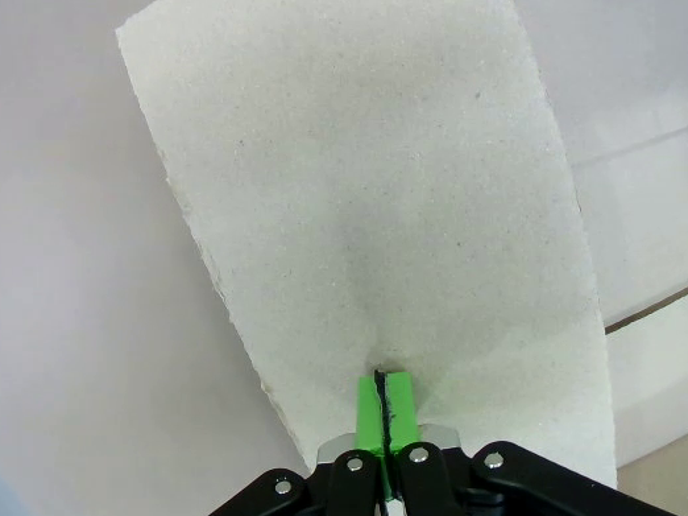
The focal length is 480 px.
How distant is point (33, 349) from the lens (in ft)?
0.933

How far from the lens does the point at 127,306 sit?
0.873 feet

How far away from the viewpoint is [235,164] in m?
0.138

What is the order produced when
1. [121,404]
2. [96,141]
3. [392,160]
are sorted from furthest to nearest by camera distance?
1. [121,404]
2. [96,141]
3. [392,160]

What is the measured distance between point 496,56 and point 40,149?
0.253 m

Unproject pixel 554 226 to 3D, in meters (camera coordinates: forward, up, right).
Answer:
(0.129, 0.009, 0.061)

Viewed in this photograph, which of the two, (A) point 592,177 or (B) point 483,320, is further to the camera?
(A) point 592,177

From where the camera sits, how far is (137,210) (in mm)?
247

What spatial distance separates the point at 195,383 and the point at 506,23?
25.5 cm

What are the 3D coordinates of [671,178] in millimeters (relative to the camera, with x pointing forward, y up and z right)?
(219, 43, 181)

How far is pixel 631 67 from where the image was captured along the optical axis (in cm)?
20.3

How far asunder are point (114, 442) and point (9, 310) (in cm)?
12.1

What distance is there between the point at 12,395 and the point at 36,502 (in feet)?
0.442

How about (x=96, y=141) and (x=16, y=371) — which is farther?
(x=16, y=371)

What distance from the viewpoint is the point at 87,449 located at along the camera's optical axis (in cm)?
30.9

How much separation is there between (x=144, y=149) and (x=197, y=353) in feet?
0.397

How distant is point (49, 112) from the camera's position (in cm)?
23.2

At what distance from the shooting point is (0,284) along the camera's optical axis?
271 millimetres

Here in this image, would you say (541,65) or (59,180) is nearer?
(541,65)

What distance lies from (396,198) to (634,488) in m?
0.284

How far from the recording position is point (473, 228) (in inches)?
5.22

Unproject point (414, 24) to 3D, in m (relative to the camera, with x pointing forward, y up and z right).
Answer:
(0.119, 0.063, 0.019)

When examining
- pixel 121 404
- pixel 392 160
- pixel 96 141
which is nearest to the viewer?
pixel 392 160
